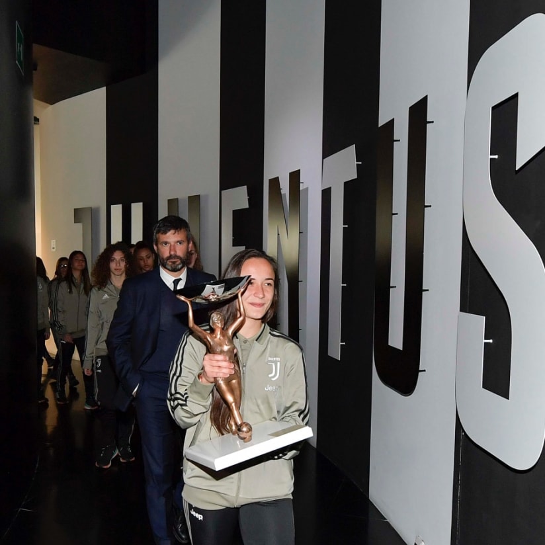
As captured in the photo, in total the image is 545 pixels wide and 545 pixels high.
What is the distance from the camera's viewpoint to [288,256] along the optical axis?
5.38m

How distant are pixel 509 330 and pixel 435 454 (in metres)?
0.95

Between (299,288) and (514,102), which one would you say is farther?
(299,288)

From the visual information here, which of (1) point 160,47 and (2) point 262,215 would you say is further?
(1) point 160,47

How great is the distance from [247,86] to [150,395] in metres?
4.01

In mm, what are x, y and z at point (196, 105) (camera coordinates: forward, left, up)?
(7285, 881, 1942)

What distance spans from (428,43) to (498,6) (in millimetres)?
732

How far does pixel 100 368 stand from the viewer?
4777mm

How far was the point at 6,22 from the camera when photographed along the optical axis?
3.64m

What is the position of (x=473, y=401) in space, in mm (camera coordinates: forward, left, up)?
(2594, -831, -533)

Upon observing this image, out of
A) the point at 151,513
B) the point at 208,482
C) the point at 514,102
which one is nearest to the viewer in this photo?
the point at 208,482

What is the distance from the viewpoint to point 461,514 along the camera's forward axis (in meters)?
2.78

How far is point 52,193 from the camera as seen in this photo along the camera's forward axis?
10461 millimetres

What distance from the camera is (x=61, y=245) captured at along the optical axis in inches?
400

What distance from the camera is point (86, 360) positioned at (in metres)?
5.25

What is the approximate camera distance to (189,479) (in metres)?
1.95

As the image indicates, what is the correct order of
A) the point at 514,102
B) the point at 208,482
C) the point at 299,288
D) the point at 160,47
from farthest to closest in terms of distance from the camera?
the point at 160,47 → the point at 299,288 → the point at 514,102 → the point at 208,482

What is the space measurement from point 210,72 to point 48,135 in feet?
15.3

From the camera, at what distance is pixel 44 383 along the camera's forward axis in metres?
7.84

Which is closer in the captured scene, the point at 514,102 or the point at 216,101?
the point at 514,102

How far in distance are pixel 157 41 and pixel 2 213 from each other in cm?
523

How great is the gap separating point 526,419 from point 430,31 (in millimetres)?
1996

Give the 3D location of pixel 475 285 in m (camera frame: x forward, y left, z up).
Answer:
(2.67, -0.87, -0.05)
